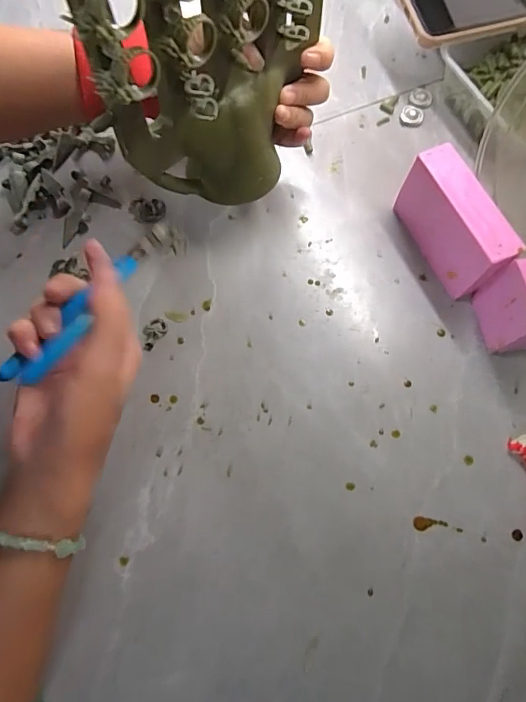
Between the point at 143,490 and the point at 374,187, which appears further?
the point at 374,187

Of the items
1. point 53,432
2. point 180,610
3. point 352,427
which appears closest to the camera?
point 53,432

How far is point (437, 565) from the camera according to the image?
325 mm

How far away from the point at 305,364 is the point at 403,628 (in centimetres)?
20.1

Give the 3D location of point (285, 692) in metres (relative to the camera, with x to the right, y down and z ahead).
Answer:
(0.015, 0.225, 0.295)

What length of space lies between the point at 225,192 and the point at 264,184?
0.116ft

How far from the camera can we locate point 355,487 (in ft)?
1.118

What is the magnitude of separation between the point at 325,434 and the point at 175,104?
0.257 metres

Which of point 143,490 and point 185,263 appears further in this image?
point 185,263

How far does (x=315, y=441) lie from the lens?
34.9cm

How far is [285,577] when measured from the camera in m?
0.316

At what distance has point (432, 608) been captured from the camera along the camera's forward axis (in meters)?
0.315

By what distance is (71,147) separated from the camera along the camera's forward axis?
1.385 ft

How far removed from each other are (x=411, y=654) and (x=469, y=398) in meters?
0.190

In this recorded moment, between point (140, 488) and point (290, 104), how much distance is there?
1.034 ft

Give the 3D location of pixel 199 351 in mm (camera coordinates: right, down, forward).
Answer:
(-53, 0, 369)

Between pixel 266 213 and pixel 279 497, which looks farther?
pixel 266 213

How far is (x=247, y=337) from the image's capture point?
373 mm

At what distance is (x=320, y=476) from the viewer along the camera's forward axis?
34.2cm

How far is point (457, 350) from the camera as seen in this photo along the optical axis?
37.8 cm

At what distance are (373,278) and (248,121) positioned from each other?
0.167m

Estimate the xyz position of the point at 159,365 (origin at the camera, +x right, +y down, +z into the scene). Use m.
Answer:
(-0.086, 0.012, 0.364)

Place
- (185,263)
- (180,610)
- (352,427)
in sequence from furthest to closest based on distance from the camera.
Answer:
(185,263) > (352,427) > (180,610)
